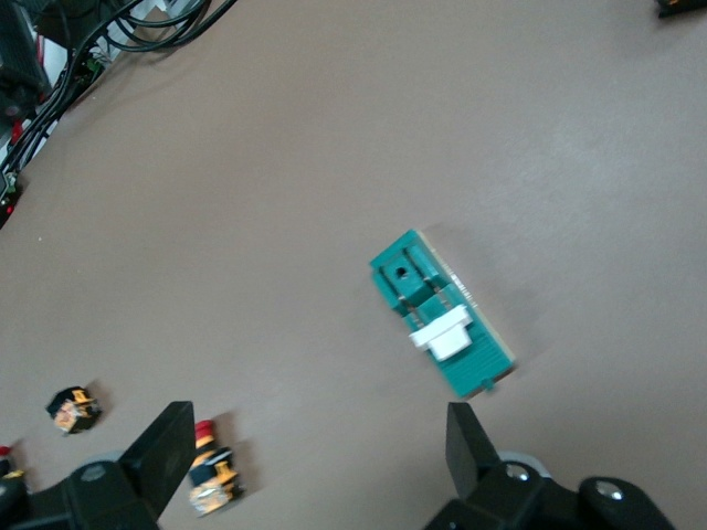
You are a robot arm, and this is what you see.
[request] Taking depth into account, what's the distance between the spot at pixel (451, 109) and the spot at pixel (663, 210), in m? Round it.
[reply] 0.17 m.
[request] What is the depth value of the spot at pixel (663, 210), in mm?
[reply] 278 mm.
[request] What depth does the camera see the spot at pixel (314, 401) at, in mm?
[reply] 369 mm.
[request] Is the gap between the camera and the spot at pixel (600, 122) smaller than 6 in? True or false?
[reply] False.
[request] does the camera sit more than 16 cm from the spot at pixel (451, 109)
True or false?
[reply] True.
